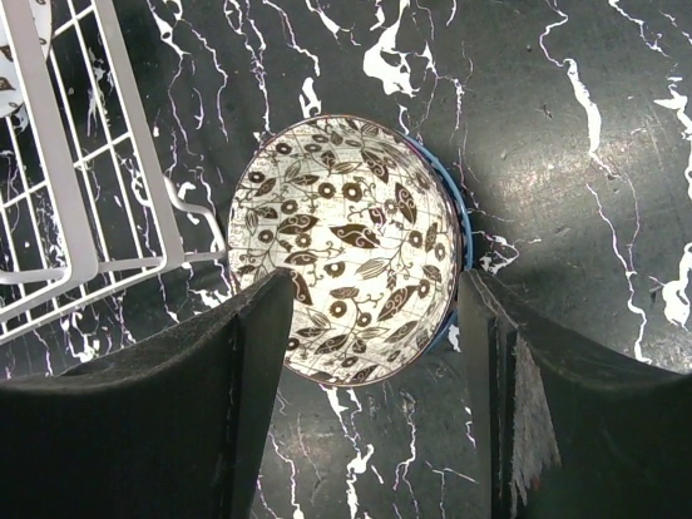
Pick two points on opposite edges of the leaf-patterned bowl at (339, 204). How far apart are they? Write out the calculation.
Actual span ≈ 11.3 cm
Opposite edges: (275, 136), (417, 356)
Apparent span = √((417 - 275)² + (356 - 136)²) = 262 px
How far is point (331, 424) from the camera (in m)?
0.294
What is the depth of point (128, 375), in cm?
6.7
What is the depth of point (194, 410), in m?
0.074
